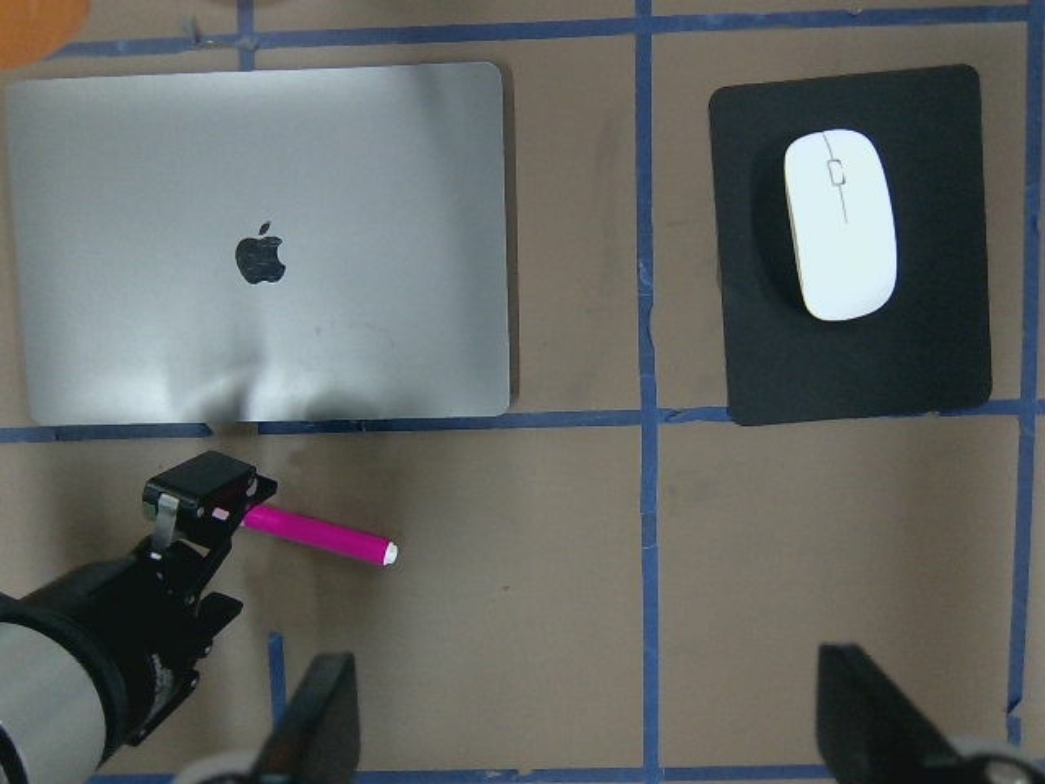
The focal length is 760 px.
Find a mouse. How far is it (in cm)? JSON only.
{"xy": [840, 204], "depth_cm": 44.3}
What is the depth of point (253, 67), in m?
0.465
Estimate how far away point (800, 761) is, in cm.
50.4
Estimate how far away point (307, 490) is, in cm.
49.1
